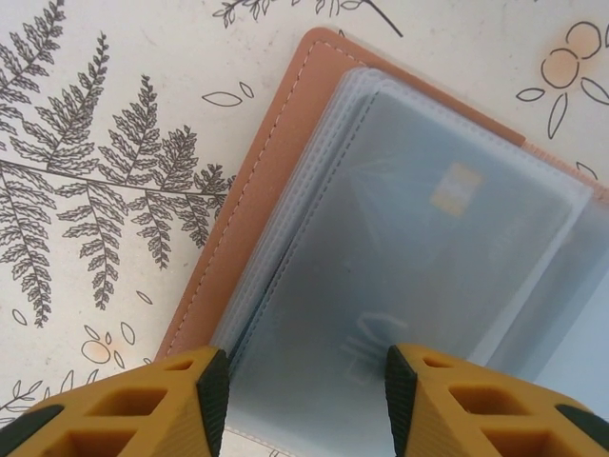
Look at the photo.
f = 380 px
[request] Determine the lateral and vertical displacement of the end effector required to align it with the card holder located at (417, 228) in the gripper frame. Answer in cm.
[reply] The alignment correction needed for the card holder located at (417, 228) in the gripper's frame is 2.6 cm right and 3.2 cm up.
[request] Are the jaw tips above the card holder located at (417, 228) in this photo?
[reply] No.
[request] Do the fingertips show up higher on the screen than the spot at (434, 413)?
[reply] Yes.
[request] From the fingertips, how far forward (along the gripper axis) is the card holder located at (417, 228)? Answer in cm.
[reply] The card holder located at (417, 228) is 1.1 cm ahead.
